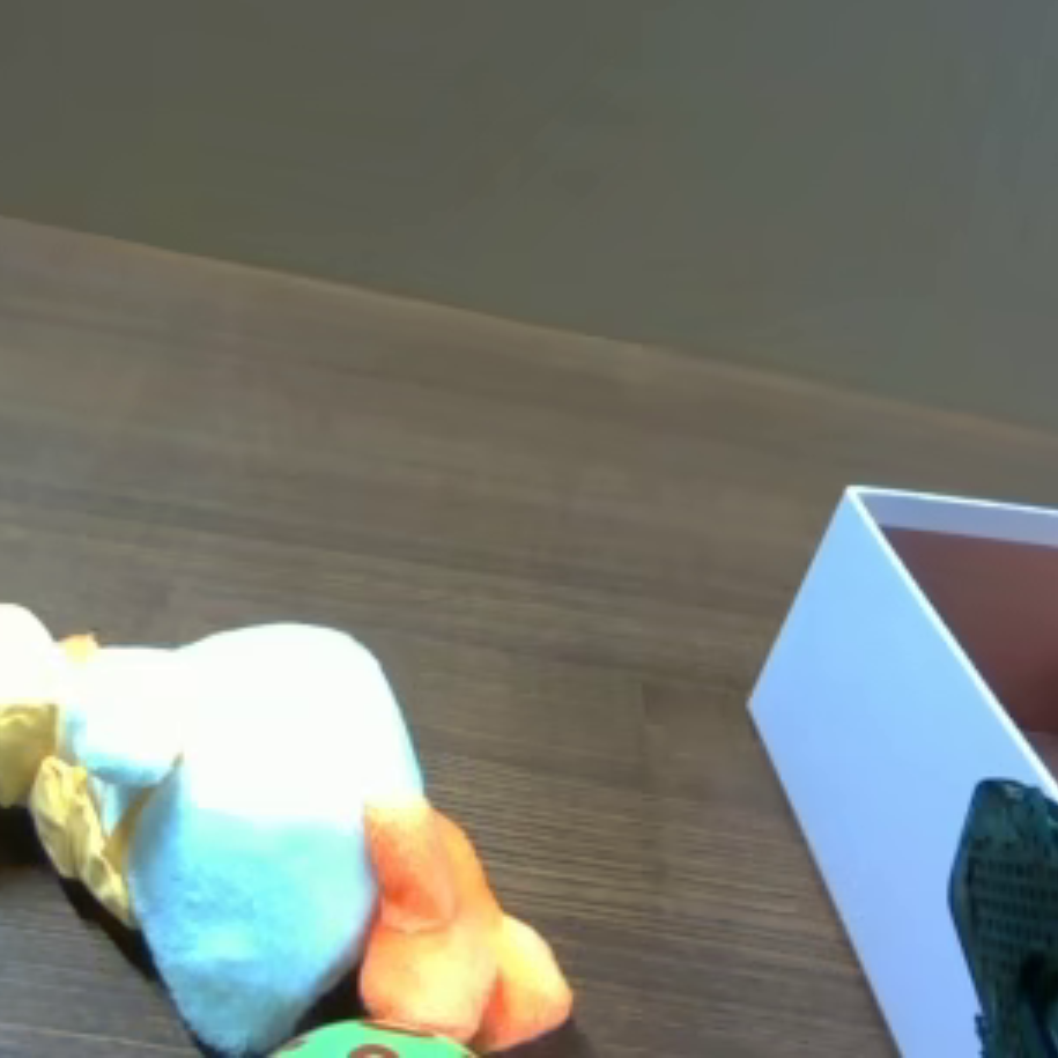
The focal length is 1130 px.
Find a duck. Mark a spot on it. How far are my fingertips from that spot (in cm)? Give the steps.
Where the fingertips would meet: pixel (411, 836), depth ≈ 9.5 cm
Duck: pixel (230, 816), depth ≈ 23.5 cm
Forward = object depth - fingertip depth = 23.5 - 9.5 = 14.0 cm
Right of the fingertips ≈ -3.9 cm
Down from the fingertips ≈ 4.6 cm
Straight-line distance = √(forward² + right² + down²) = √(14.0² + (-3.9)² + 4.6²) = 15.2 cm
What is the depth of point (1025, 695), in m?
0.386
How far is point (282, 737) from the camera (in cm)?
24.4
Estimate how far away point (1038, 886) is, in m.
0.083
